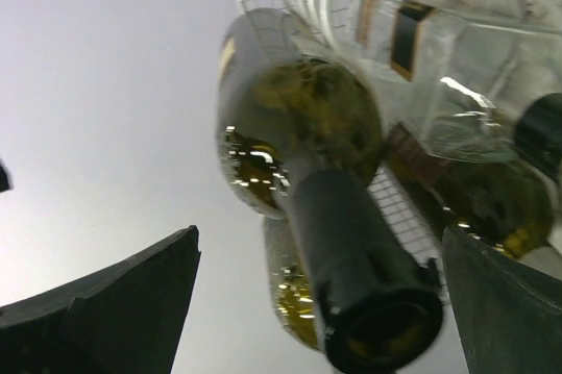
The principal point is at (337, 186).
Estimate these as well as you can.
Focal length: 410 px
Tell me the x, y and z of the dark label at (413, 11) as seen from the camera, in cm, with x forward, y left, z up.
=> (21.5, -4.1, 9.2)
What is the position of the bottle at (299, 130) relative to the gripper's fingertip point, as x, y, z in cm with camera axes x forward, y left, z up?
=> (0.5, 0.8, 4.0)
